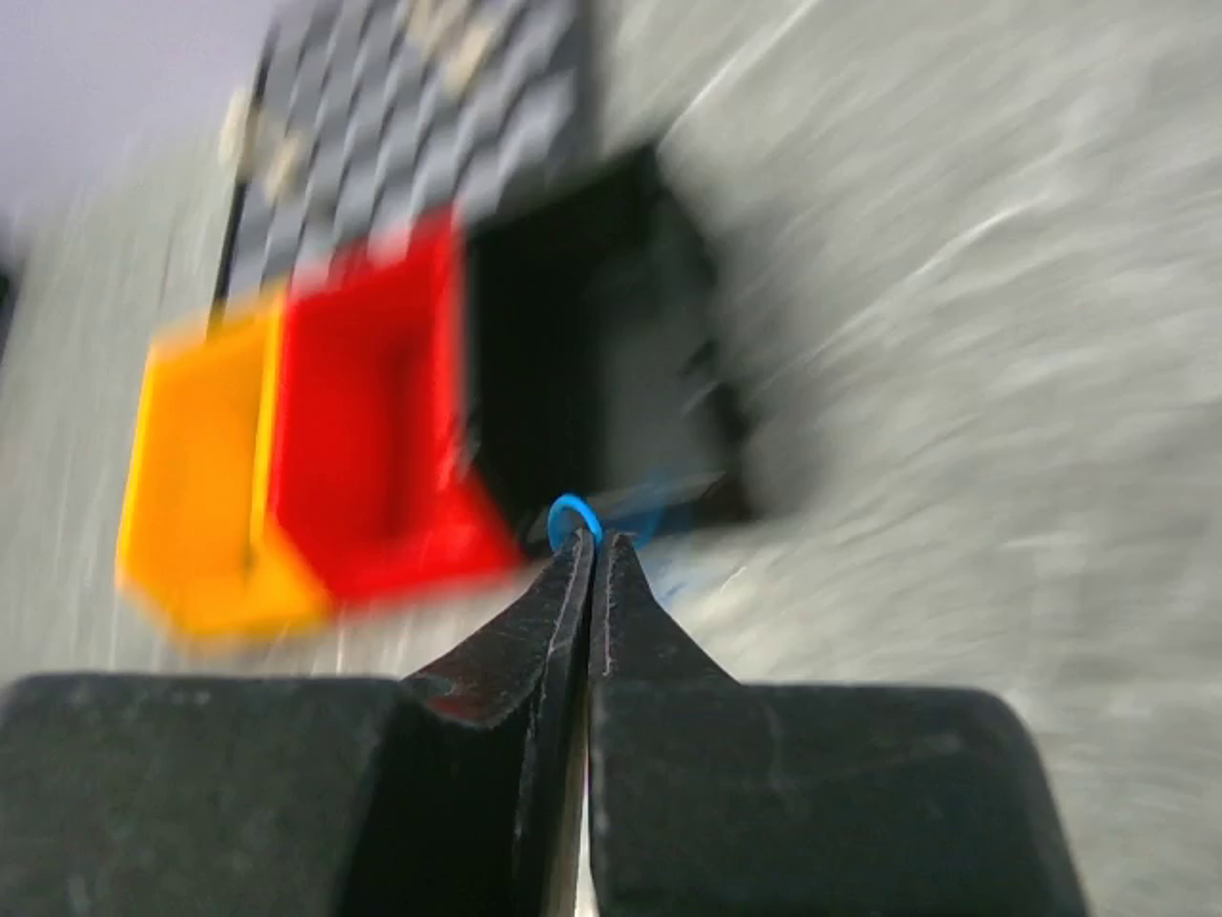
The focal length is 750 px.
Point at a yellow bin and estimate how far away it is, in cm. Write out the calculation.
Position in the image: (201, 553)
Opposite edges: (186, 340), (229, 635)
Span in the image = sqrt((229 - 186)^2 + (635 - 340)^2) = 298 px
Physical span ≈ 18.1 cm
Depth = focal length * physical span / span in the image = 750 * 18.1 / 298 = 45.6 cm
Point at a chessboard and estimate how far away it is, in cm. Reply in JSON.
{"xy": [396, 109], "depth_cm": 52.7}
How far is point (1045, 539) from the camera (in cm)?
29.3
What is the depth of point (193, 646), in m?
0.490
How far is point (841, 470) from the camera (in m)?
0.336
